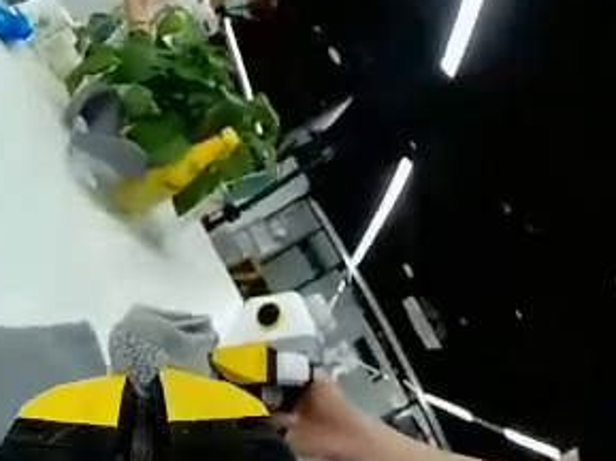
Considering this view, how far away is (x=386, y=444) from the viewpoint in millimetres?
399

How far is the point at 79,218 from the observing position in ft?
1.45

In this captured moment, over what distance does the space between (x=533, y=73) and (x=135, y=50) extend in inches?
102.42

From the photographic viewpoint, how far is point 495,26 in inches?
97.51

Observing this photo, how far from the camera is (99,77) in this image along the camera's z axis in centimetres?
59.4

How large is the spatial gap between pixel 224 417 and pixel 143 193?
59.3 cm

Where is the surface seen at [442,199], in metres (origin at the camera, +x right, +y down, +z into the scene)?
(1.348, -0.259, 4.331)

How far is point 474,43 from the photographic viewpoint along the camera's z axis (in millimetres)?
2428

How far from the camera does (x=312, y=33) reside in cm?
437.0

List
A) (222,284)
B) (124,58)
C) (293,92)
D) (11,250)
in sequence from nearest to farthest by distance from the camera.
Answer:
(11,250) → (124,58) → (222,284) → (293,92)

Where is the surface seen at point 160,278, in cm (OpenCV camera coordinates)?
(-22.2, 7.6, 66.3)

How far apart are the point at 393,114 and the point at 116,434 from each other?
434.9 cm

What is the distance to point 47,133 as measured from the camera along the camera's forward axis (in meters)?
0.47

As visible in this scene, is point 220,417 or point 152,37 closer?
point 220,417

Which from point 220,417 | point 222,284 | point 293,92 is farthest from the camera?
point 293,92

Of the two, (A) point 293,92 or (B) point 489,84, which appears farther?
(A) point 293,92

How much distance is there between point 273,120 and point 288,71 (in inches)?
175.27

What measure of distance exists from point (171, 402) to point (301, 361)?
0.25 meters

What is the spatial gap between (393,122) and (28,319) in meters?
4.29

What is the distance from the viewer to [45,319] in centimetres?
26.9

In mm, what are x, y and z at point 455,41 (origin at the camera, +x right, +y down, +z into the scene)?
(951, -1049, 2449)

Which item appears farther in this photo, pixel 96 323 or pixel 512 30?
pixel 512 30

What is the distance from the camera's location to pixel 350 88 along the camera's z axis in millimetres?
4481
